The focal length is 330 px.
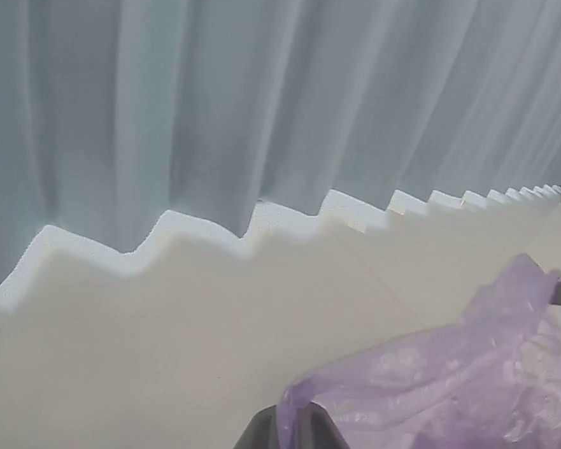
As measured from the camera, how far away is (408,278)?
64.2 centimetres

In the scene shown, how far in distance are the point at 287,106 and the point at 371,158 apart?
25.6 cm

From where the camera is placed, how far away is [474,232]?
0.898m

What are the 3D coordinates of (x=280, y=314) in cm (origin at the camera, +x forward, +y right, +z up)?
(49.3, 0.0, -13.7)

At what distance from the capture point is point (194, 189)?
0.556 meters

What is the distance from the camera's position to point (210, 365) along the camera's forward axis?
0.395 metres

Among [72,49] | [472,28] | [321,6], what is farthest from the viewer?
[472,28]

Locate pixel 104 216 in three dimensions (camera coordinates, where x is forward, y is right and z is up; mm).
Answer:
(452, -258, 14)

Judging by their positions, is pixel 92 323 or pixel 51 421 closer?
pixel 51 421

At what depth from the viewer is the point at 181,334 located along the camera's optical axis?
42.0cm

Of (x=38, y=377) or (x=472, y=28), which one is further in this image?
(x=472, y=28)

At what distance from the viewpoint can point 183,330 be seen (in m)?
0.426

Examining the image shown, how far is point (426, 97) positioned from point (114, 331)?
705 mm

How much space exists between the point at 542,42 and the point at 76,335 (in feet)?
4.394

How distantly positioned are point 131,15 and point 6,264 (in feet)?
1.205

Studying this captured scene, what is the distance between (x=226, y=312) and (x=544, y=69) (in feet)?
4.002

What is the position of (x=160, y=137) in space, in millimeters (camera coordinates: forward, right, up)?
(473, -181, 132)

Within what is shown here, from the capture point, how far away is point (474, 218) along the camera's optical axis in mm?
982

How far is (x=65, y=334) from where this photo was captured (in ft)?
1.210

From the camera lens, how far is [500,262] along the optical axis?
796 millimetres

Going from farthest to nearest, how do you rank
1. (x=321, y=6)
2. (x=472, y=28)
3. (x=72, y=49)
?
(x=472, y=28), (x=321, y=6), (x=72, y=49)

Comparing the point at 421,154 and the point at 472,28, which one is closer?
the point at 472,28

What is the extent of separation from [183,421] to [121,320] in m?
0.164
